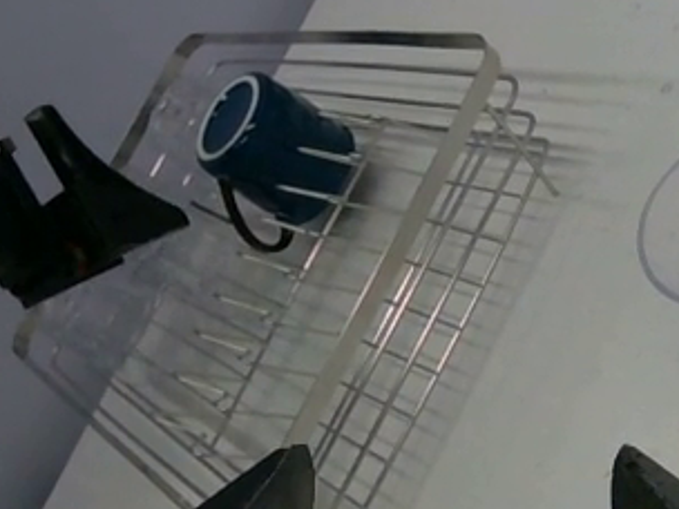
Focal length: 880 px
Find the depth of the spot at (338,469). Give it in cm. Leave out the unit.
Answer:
57.1
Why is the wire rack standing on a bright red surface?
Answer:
The surface under the wire rack is whitish, not bright red.
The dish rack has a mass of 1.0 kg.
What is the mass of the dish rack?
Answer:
The dish rack has a mass of 1.0 kg.
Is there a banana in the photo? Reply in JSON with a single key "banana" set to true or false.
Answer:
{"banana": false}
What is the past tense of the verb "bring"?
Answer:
Brought
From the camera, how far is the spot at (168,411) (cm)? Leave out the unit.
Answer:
75.4
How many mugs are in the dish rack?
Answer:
Just one
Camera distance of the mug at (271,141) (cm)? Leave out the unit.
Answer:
63.0
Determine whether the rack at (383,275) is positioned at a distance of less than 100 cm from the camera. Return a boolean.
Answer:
True
